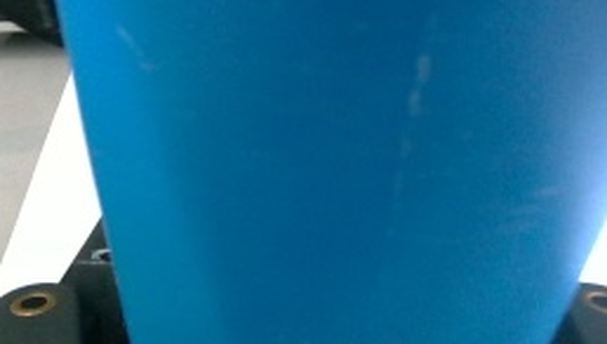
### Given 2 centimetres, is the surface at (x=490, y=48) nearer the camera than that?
nope

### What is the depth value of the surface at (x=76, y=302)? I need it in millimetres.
The surface at (x=76, y=302) sits about 72 millimetres away.

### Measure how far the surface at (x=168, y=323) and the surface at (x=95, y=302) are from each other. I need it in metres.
That's roughly 0.027 metres.

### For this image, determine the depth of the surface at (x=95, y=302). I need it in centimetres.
Looks like 7.7 centimetres.

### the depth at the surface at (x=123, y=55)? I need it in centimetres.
I'd say 4.0 centimetres.

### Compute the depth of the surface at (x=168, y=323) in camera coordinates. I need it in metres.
0.057 metres from the camera.

